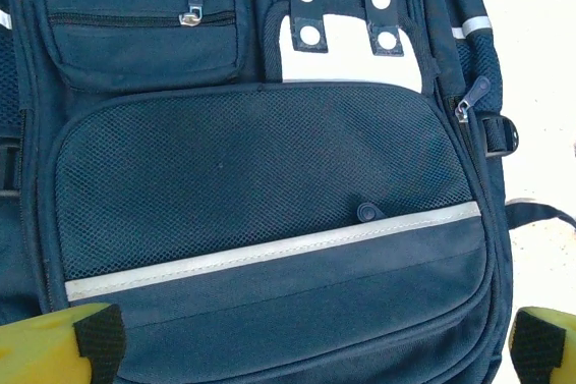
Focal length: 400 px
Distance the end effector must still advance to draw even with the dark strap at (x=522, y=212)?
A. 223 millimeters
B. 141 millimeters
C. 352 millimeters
A
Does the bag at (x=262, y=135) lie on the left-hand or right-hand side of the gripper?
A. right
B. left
B
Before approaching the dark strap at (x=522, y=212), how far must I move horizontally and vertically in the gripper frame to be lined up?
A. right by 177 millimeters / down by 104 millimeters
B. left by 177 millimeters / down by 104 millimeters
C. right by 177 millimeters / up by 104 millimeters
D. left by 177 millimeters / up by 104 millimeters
A
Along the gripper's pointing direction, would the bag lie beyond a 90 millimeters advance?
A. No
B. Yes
B
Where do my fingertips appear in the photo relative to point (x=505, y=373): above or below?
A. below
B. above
B
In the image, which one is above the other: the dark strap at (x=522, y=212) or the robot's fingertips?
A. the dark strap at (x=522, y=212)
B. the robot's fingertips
A
